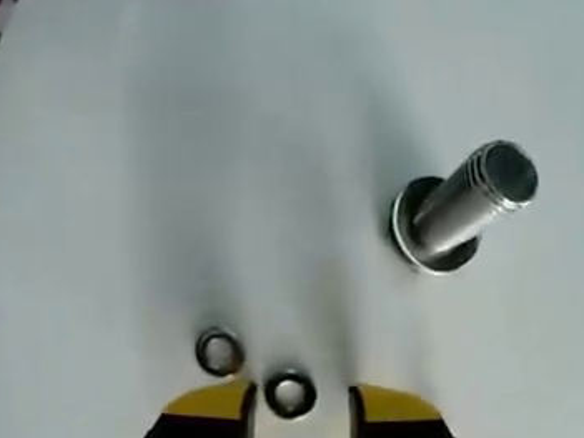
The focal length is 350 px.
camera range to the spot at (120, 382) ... 12.1 cm
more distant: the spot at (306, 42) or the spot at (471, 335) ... The spot at (306, 42)
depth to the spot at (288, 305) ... 13.0 cm
